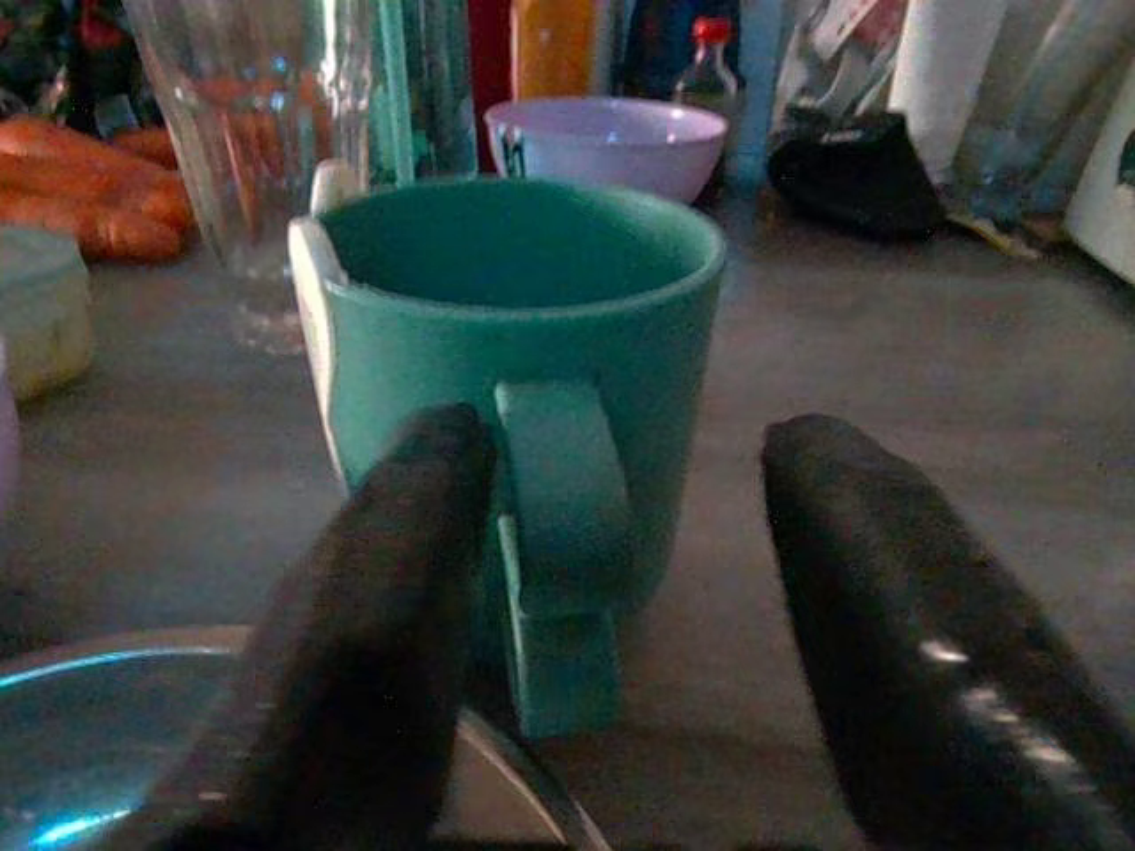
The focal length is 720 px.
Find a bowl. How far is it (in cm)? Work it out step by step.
Location: (651, 146)
Edges: (487, 124), (717, 158)
Size in the image = sqrt((717 - 487)^2 + (158 - 124)^2) = 232 px
Actual size: about 12.7 cm
Distance = focal length * actual size / size in the image = 720 * 12.7 / 232 = 39.4 cm
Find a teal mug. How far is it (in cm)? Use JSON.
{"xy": [541, 332], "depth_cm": 11.4}
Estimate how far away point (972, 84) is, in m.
0.440
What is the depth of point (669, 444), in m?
0.135
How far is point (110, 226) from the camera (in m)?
0.350
